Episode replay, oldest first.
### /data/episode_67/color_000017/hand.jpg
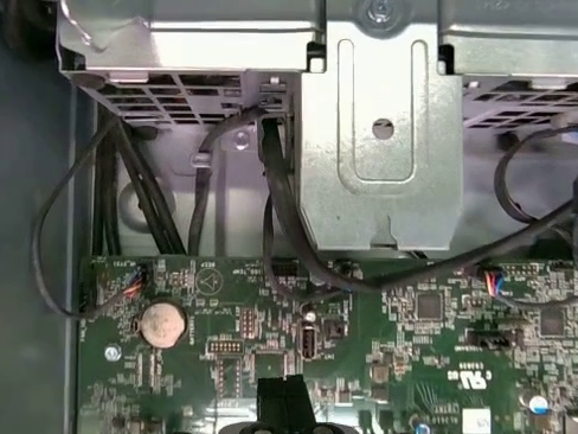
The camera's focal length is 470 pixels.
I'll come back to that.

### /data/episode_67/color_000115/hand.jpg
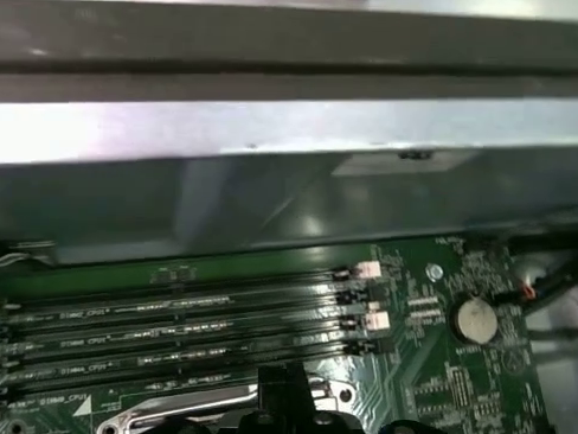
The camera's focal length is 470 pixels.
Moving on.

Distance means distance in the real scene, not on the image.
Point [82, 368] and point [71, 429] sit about 2.2 centimetres from each other.
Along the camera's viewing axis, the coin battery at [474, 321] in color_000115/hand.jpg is 21.8 centimetres out.
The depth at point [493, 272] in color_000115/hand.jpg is 23.3 centimetres.
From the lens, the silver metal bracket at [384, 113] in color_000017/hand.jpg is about 14.0 centimetres away.
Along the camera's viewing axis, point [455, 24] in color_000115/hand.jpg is 6.2 centimetres out.
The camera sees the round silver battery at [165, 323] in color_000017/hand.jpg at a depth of 20.9 centimetres.
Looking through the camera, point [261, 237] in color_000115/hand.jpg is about 18.1 centimetres away.
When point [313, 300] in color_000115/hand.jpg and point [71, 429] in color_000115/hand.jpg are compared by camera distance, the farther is point [313, 300] in color_000115/hand.jpg.
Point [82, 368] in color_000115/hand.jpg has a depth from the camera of 17.3 centimetres.
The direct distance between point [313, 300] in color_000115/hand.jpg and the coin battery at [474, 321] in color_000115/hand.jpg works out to 7.5 centimetres.
